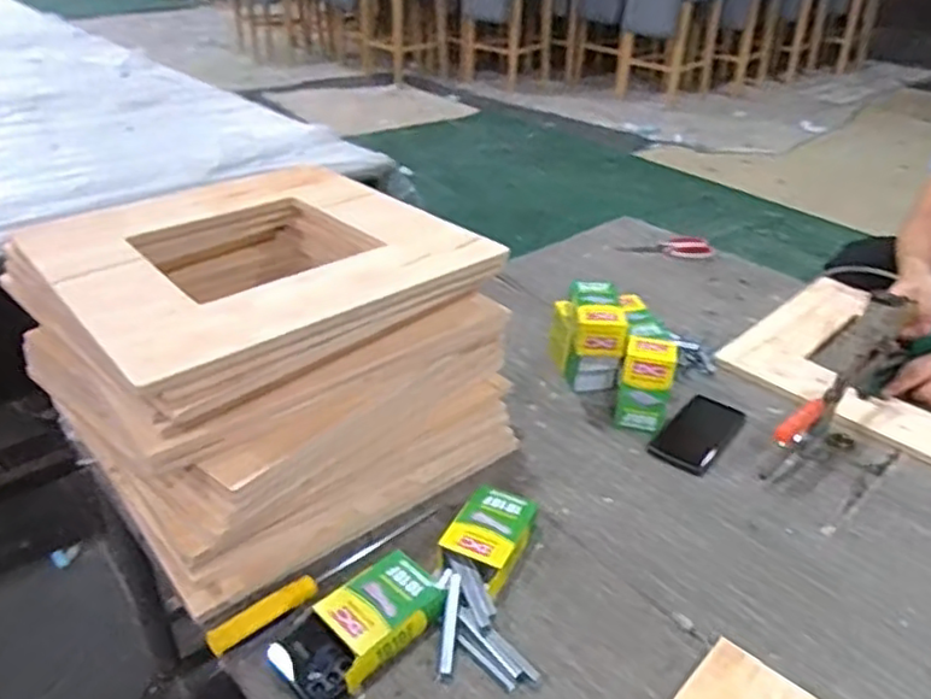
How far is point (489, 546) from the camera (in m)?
0.825
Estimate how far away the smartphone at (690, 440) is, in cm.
104.5
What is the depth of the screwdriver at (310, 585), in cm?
81.0
